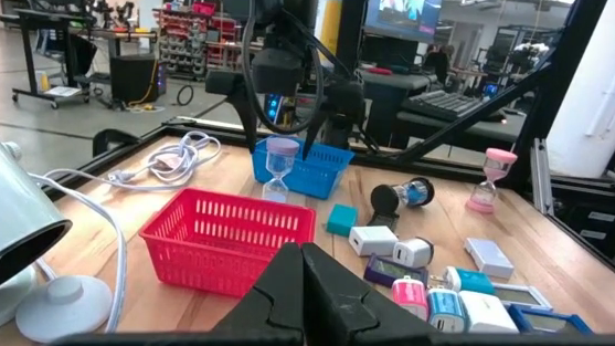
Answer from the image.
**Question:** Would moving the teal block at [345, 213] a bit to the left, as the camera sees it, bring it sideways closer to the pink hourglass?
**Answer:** no

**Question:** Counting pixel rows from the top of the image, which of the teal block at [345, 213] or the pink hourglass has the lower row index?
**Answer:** the pink hourglass

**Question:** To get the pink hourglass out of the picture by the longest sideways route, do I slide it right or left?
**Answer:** left

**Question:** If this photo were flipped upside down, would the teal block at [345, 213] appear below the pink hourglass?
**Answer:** no

